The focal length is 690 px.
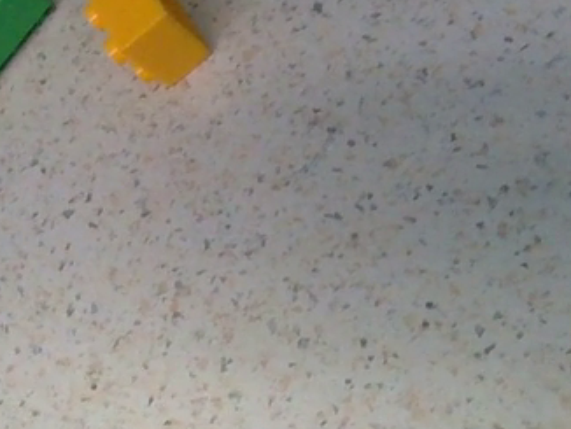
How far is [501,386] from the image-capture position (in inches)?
7.04

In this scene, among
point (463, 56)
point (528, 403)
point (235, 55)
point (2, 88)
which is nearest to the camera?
point (528, 403)

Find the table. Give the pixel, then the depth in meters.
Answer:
(422, 235), 0.194 meters

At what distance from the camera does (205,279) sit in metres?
0.215

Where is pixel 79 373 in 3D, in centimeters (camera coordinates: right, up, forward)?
(-6.9, -5.3, 22.4)

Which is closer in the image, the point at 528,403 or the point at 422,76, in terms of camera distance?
the point at 528,403

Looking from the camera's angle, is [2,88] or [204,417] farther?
[2,88]

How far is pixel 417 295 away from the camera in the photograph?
191 mm

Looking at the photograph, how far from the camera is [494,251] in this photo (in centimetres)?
18.7

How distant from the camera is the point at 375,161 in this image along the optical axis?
203 millimetres

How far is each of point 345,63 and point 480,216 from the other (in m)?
0.063

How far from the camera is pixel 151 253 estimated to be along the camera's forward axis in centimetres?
22.4

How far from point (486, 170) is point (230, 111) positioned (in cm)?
8.3

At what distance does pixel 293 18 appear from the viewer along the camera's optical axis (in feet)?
0.731

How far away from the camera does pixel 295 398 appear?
197 mm

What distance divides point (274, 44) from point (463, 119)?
0.066 metres

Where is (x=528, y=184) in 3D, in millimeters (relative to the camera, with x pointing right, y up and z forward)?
(65, 8, 187)

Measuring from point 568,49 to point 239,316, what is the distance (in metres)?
0.120
